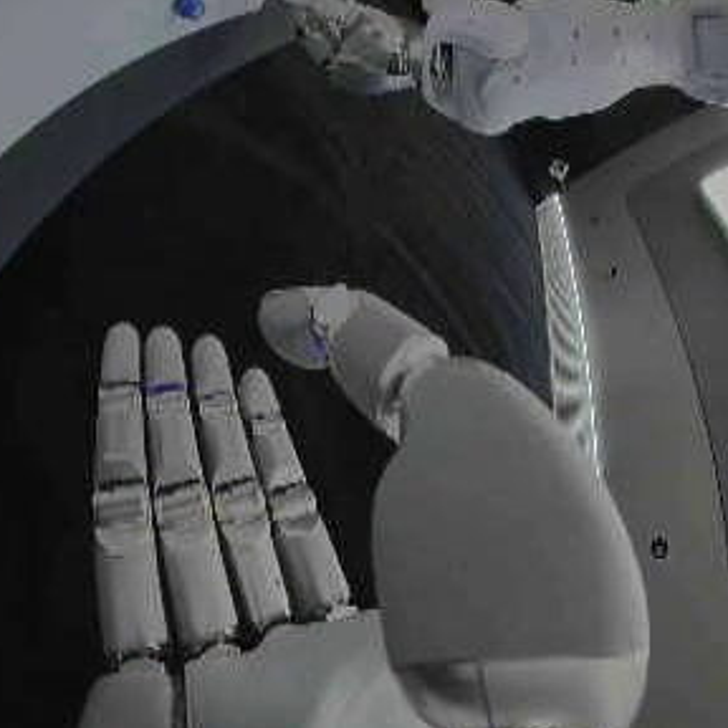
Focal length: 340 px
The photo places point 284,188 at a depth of 31.6 inches.
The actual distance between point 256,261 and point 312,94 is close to 24.1 inches.
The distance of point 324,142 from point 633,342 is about 65.1 inches.
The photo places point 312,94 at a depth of 39.1 inches.
